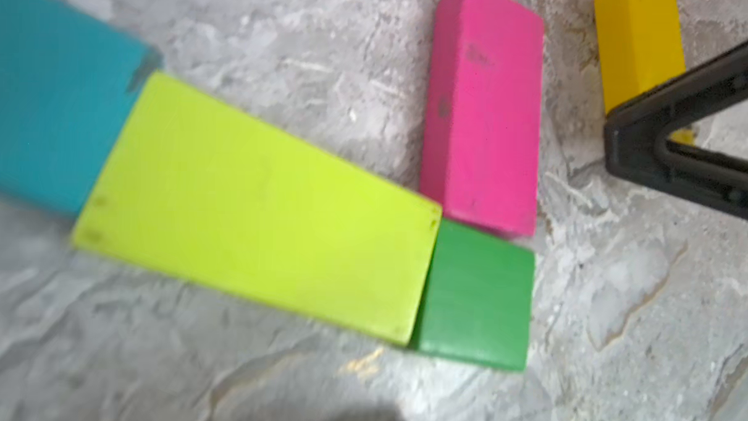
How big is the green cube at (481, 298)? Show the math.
Real span ≈ 2.8 cm
Opposite edges: (463, 362), (499, 238)
Span in pixels = sqrt((499 - 463)^2 + (362 - 238)^2) = 129 px
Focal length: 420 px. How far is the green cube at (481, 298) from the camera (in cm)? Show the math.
Depth = focal length * real span / span in pixels = 420 * 2.8 / 129 = 9.1 cm
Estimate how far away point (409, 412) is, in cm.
9.9
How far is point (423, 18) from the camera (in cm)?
11.5
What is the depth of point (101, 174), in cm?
6.3
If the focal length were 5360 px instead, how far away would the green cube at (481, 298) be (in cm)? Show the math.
Depth = focal length * real span / span in pixels = 5360 * 2.8 / 129 = 116.3 cm
